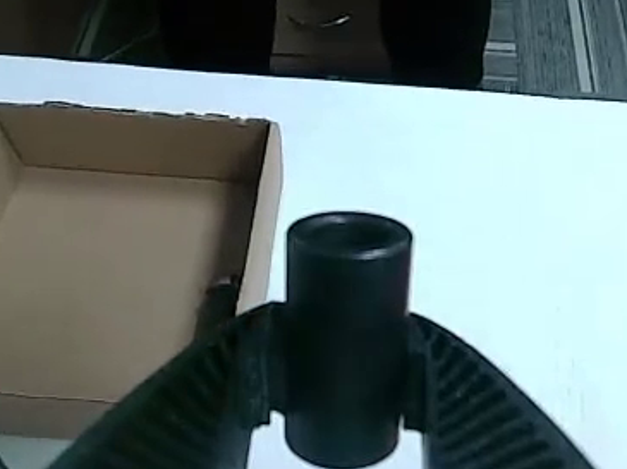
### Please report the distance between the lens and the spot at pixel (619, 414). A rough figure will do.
Approximately 35 cm

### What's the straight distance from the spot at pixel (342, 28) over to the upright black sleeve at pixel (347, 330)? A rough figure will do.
Approximately 120 cm

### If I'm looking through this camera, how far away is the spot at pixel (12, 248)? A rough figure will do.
Approximately 41 cm

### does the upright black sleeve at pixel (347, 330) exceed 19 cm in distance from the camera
No

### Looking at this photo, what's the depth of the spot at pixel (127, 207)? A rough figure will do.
Approximately 42 cm

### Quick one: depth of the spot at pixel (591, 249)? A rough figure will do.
Approximately 39 cm

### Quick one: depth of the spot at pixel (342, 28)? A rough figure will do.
Approximately 128 cm

